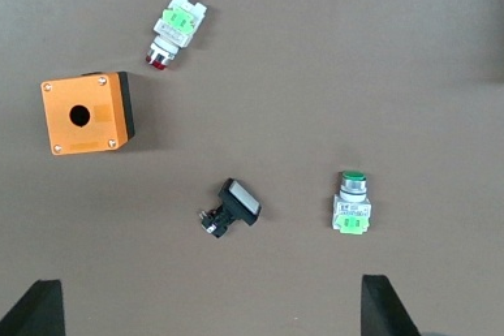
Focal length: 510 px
vertical TCP jog to the orange box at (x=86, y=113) in wrist frame (mm; use signs: + is down): -13
the green-capped button at (x=350, y=205) side relative to gripper (left/right): right
fingertips to the red button at (x=175, y=26) along approach axis (mm): 379
lateral and vertical fingertip move to the red button at (x=175, y=26) (mm; use signs: + is right and down): -67, -103
lateral gap from the fingertips to the orange box (mm; count right as positive): -157
